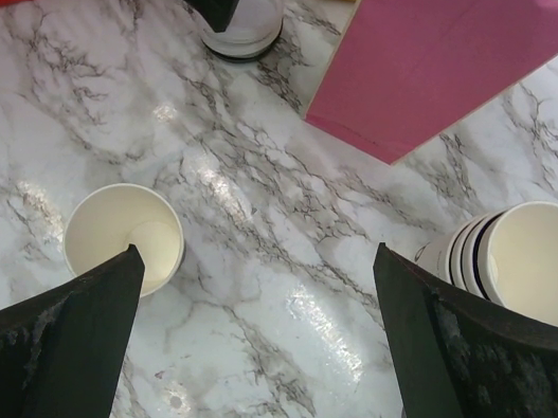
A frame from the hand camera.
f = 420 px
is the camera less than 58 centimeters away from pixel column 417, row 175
Yes.
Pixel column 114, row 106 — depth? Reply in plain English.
The camera is separated from pixel column 114, row 106 by 43.8 centimeters.
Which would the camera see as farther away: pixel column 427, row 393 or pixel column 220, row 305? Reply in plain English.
Measured from the camera, the farther of pixel column 427, row 393 and pixel column 220, row 305 is pixel column 220, row 305.
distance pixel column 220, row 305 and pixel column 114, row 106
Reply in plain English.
The 3D distance between pixel column 220, row 305 and pixel column 114, row 106 comes to 23.7 centimeters.
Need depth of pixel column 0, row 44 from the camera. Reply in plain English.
The distance from the camera to pixel column 0, row 44 is 44.0 centimeters.
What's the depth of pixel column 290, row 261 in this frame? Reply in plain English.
Pixel column 290, row 261 is at a depth of 42.4 centimeters.
